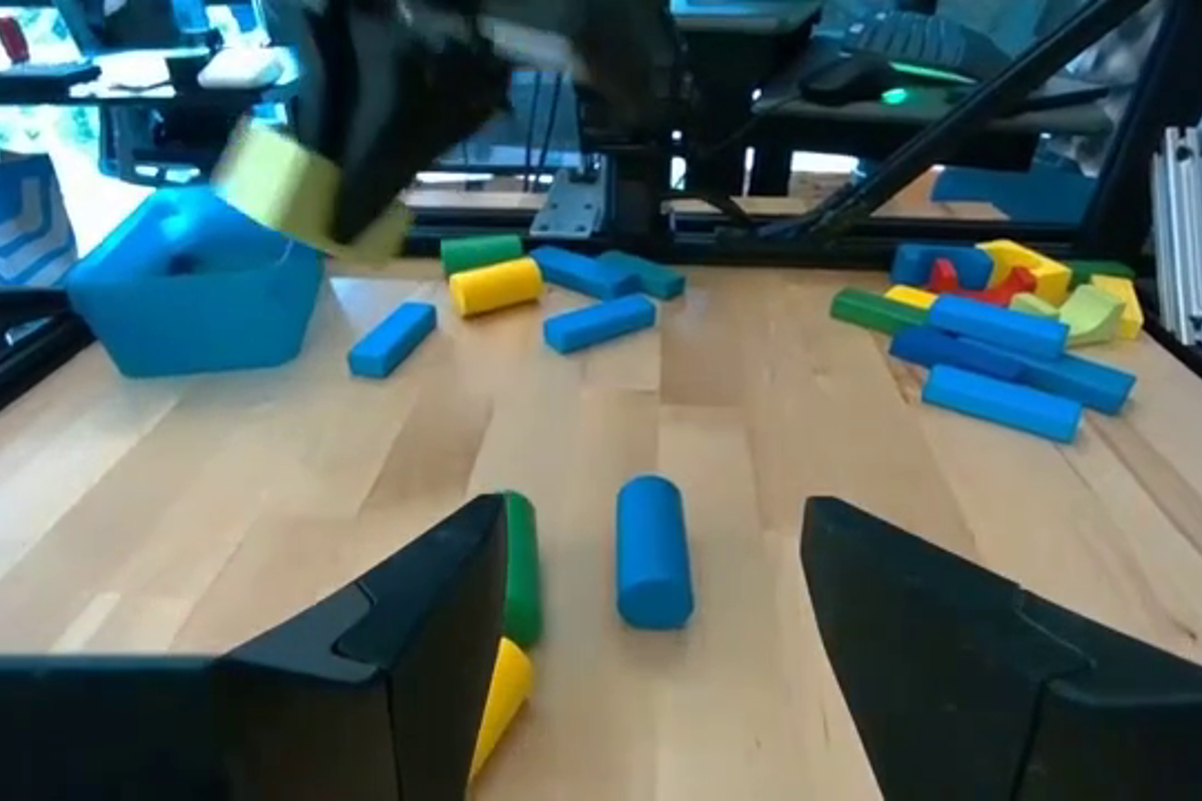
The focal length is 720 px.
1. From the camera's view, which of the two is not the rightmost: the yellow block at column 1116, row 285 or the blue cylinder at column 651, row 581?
the blue cylinder
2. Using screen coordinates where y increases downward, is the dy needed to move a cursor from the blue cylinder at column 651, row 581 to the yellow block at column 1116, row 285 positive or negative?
negative
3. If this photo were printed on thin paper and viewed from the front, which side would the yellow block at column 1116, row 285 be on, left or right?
right
